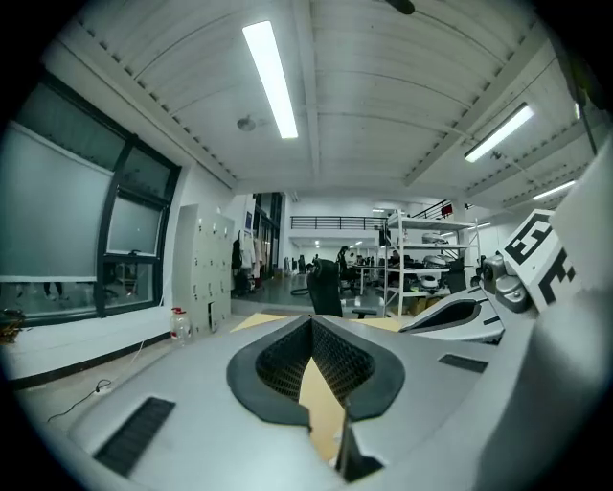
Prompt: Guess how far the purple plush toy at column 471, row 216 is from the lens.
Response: Not found.

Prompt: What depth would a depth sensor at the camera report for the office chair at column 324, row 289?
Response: 1.24 m.

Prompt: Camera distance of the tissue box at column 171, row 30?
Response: Not in frame.

